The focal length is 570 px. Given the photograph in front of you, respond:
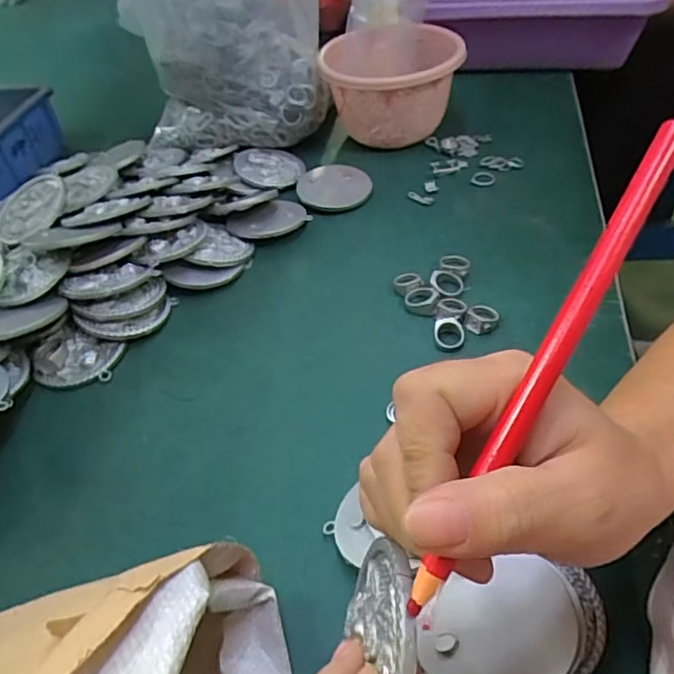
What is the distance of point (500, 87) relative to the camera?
686mm

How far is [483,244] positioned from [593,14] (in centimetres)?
32.5

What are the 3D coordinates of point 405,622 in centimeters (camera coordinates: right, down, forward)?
(2.0, 8.3, 16.5)

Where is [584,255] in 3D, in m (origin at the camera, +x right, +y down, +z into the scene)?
(0.209, -0.069, 0.482)

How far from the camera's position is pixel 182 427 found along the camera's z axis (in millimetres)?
394

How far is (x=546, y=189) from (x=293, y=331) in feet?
0.948

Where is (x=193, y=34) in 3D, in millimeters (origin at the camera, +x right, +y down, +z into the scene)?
(-138, -290, 547)

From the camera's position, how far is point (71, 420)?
0.405 meters

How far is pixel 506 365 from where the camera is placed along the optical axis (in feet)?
0.582

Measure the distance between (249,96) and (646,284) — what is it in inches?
43.28

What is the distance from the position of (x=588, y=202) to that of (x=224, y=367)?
35.7cm

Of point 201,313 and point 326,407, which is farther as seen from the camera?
point 201,313

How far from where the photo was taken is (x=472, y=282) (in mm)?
459

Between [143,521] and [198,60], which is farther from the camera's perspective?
[198,60]

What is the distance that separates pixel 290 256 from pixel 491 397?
356mm

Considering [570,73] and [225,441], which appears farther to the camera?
[570,73]

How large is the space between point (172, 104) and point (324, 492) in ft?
1.628

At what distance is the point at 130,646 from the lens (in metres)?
0.197

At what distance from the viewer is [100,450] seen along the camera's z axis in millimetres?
384

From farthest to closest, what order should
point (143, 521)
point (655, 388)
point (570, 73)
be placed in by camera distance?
point (570, 73) > point (143, 521) > point (655, 388)

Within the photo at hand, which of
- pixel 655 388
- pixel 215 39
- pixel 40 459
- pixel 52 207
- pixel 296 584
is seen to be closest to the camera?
pixel 655 388

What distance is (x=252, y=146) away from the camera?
0.612m

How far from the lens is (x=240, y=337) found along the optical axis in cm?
45.1
